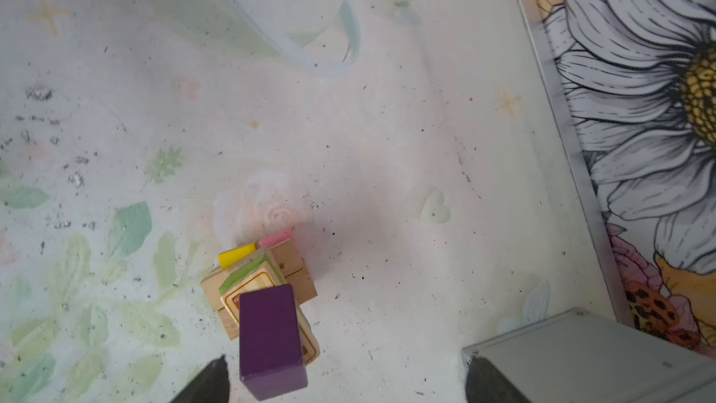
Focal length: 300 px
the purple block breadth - 2.9 cm
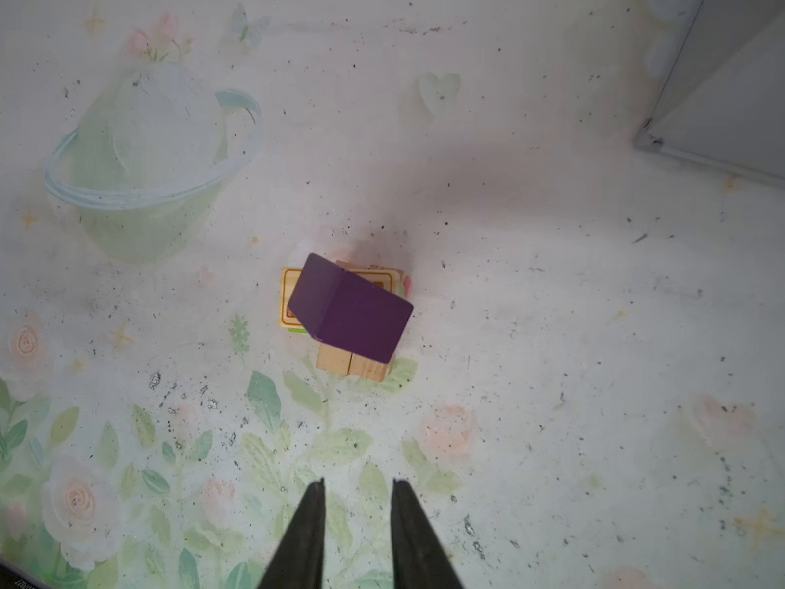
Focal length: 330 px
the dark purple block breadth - 2.9 cm
